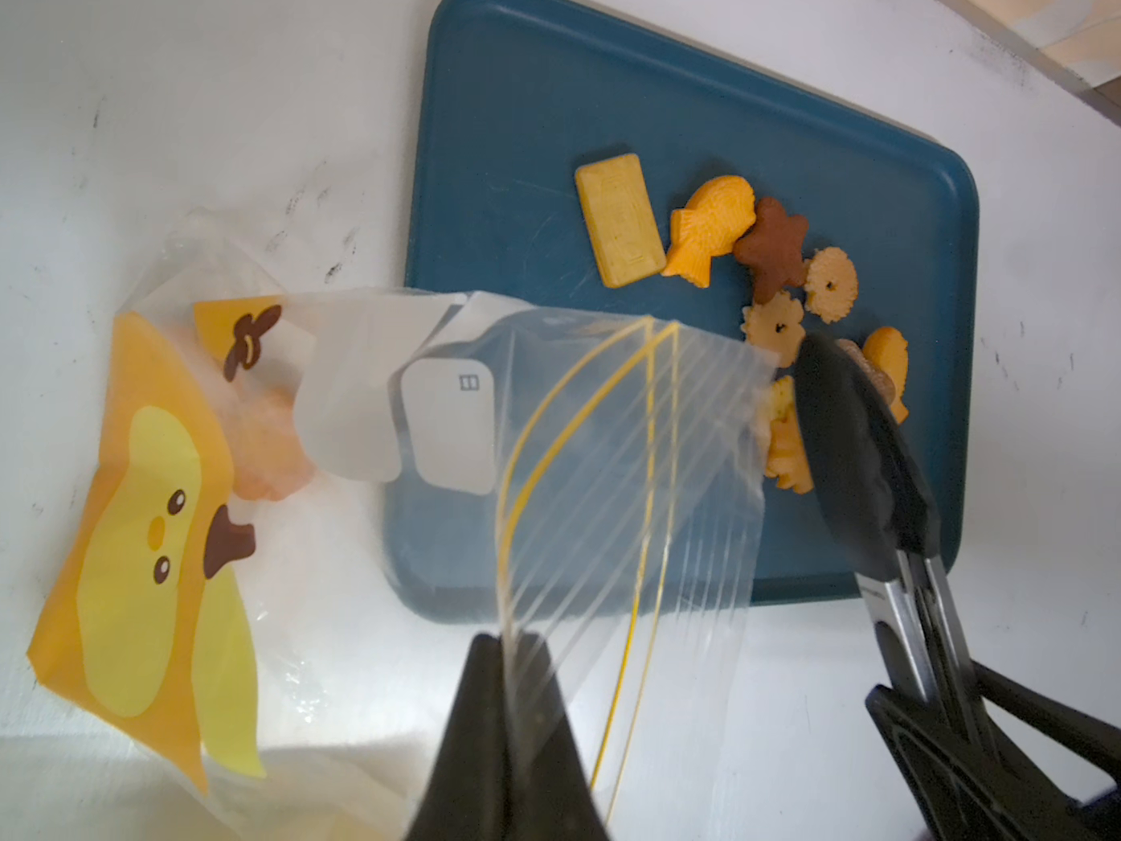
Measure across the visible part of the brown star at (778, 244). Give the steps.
True size ≈ 4.6 cm
Opposite edges: (753, 293), (795, 215)
Size in the image = √((795 − 753)² + (293 − 215)²) = 89 px
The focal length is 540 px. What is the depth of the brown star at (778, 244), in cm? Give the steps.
Depth = focal length × true size ÷ size in the image = 540 × 4.6 ÷ 89 = 27.9 cm
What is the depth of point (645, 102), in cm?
27.6
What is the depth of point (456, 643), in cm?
23.4
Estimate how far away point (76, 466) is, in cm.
19.3
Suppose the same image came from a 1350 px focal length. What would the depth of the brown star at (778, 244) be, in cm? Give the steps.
Depth = focal length × true size ÷ size in the image = 1350 × 4.6 ÷ 89 = 69.8 cm
